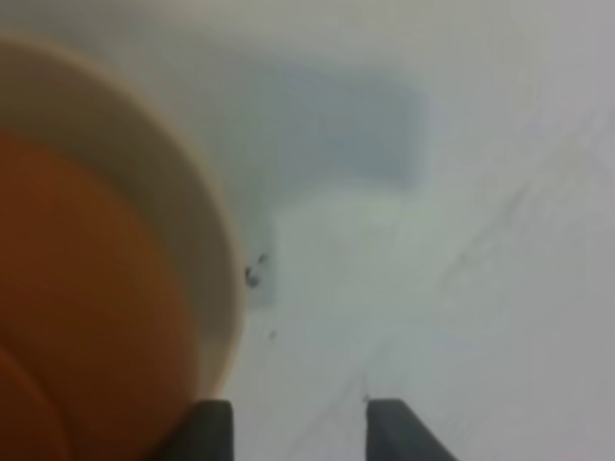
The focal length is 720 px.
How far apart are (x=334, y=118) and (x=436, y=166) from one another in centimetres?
2.4

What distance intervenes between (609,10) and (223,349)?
0.351 feet

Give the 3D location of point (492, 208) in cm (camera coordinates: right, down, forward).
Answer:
(4.0, -0.5, 16.0)

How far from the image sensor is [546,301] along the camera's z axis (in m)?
0.171

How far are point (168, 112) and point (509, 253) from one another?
3.19 inches

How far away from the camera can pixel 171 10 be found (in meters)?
0.136

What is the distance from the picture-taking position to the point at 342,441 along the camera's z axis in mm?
178

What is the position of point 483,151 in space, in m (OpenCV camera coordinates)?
(0.037, -0.017, 0.155)

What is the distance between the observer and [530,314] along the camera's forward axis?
0.172 meters

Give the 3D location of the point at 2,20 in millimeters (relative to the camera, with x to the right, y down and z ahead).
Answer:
(-56, -39, 133)

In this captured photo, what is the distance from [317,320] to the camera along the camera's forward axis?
16.5 centimetres

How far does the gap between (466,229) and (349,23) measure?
0.171ft

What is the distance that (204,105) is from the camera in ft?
0.471

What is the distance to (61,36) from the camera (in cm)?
13.5

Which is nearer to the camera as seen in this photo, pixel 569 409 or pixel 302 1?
pixel 302 1

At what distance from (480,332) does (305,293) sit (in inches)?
1.71

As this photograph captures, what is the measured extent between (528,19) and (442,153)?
0.030m

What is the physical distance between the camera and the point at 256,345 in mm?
165

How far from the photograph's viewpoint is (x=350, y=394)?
174mm
